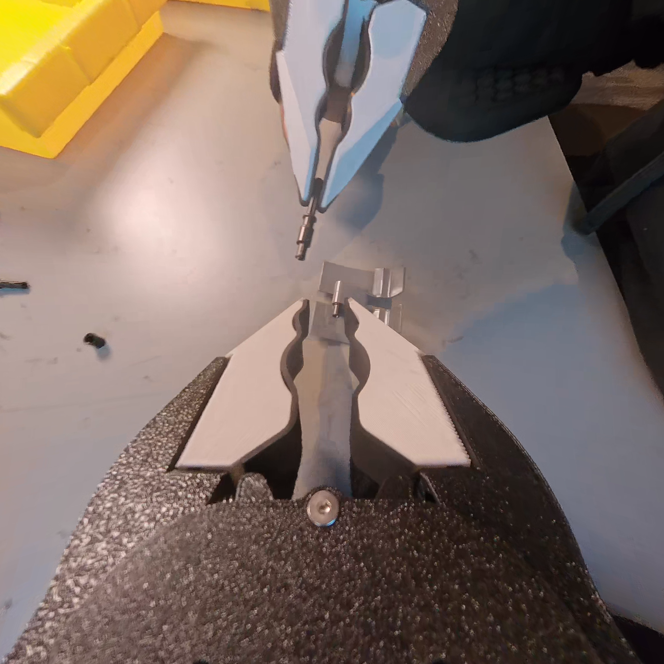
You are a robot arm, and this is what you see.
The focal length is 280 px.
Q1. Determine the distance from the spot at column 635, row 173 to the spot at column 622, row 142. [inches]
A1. Roughly 2.3 inches

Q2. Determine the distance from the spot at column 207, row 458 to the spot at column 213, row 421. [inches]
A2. Roughly 0.4 inches

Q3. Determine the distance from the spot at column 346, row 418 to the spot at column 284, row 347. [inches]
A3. Roughly 3.3 inches

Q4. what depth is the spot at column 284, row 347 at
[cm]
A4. Roughly 10.0 centimeters

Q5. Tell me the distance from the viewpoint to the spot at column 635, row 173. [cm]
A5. Roughly 17.6 centimeters

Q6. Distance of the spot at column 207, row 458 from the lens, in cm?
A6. Roughly 6.4 centimeters

